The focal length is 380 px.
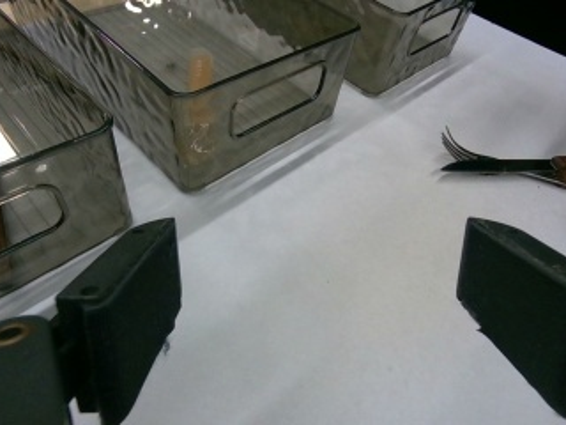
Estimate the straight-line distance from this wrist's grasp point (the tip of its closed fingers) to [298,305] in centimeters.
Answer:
10.7

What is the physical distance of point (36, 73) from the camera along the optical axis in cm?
22.6

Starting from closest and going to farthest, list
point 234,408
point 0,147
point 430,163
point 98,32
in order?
point 234,408 < point 98,32 < point 0,147 < point 430,163

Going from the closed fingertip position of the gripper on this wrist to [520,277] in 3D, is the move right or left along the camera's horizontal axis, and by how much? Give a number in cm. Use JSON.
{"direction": "right", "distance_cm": 3.6}

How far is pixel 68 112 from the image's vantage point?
21.6 cm

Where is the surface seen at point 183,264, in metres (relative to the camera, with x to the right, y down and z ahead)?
(-0.056, 0.029, 0.217)

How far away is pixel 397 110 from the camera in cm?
33.9

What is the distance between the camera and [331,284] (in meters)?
0.221

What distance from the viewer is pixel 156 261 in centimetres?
8.3

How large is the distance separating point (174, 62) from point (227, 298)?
0.753 feet

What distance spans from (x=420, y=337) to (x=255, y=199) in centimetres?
12.9

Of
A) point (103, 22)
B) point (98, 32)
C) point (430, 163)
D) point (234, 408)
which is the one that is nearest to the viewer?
point (234, 408)

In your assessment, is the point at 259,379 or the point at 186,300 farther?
the point at 186,300

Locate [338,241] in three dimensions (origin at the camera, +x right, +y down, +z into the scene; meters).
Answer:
(0.035, 0.018, 0.241)

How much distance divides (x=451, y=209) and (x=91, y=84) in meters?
0.272

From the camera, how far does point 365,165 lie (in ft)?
0.947

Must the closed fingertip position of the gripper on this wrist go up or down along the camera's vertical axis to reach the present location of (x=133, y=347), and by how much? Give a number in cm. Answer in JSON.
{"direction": "down", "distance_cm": 1.9}

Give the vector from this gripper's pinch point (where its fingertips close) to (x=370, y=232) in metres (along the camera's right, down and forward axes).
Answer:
(0.045, 0.007, 0.136)

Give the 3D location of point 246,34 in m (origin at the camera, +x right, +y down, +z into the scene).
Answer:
(-0.033, -0.164, 0.353)

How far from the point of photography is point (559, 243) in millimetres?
263

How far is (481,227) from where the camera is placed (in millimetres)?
88

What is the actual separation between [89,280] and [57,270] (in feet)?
0.531

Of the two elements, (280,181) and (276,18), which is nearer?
(280,181)

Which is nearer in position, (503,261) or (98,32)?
(503,261)

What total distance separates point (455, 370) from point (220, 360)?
12.1cm

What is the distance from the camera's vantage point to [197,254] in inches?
8.76

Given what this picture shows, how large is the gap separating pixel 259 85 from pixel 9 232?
16.3cm
